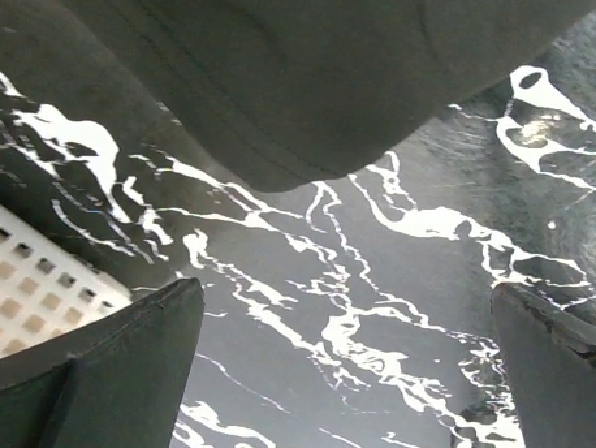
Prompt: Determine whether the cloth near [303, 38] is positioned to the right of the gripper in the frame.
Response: No.

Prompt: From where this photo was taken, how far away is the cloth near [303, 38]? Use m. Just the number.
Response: 0.133

